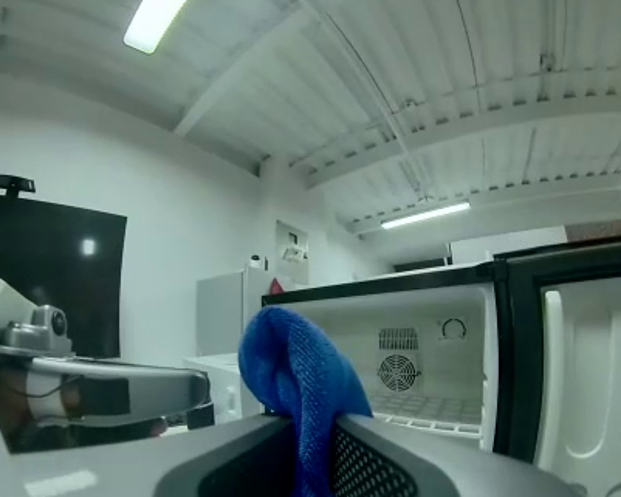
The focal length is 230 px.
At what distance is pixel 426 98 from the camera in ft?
5.808

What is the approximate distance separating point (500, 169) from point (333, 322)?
10.597 feet

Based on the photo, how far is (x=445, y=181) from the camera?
114.51 inches

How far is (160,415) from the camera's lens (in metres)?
0.097

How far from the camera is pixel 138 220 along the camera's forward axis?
4.917 ft

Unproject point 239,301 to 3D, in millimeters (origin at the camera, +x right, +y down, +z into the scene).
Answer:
(-441, 314, 1380)

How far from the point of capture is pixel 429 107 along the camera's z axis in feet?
6.101

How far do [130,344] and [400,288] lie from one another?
5.497 feet

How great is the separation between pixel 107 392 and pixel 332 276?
3.057 m

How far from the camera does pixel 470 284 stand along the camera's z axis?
0.804 feet

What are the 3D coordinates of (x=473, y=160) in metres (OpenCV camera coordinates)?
(1.861, -1.103, 2.412)

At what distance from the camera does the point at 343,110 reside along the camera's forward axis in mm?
2010

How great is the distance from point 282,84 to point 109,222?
1.567 m

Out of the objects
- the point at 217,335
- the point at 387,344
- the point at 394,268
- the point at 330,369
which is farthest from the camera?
the point at 394,268

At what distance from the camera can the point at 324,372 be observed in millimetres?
86

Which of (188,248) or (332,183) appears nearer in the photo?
(188,248)

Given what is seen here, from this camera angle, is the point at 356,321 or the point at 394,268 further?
the point at 394,268

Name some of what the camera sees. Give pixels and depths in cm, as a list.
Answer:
- cloth (295, 370): 8.9 cm
